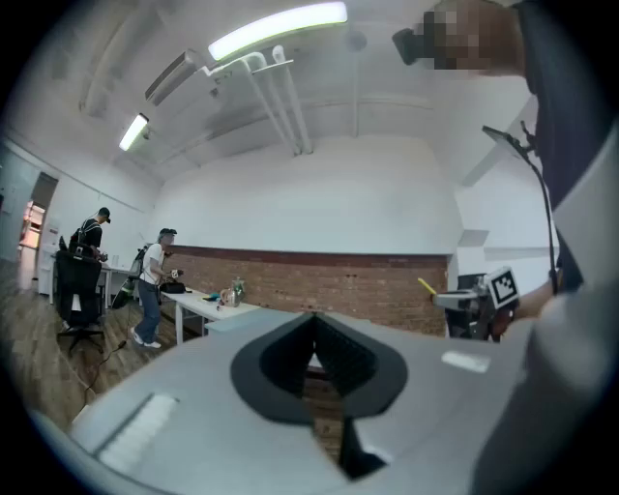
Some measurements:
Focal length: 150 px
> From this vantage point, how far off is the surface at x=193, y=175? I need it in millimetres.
2225 millimetres.
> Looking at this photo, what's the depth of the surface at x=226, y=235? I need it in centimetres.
171.2 centimetres.
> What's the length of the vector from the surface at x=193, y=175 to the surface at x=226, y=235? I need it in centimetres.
174.6 centimetres.
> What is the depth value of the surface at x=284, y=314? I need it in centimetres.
134.8 centimetres.
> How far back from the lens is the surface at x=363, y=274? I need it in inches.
56.1 inches.
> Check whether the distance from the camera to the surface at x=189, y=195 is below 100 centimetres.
No.
